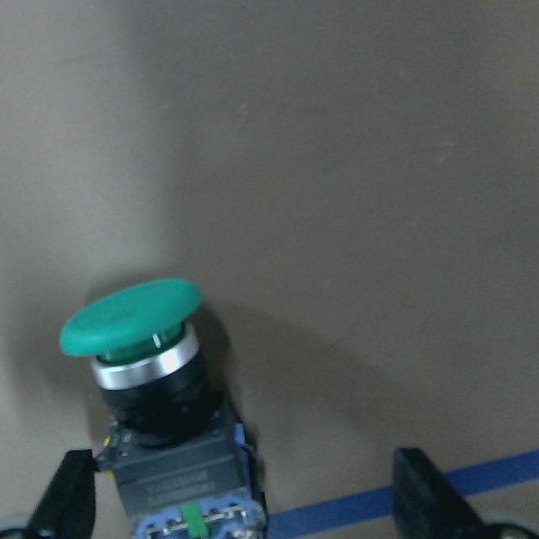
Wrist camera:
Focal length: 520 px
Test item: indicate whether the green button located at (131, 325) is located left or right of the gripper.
Left

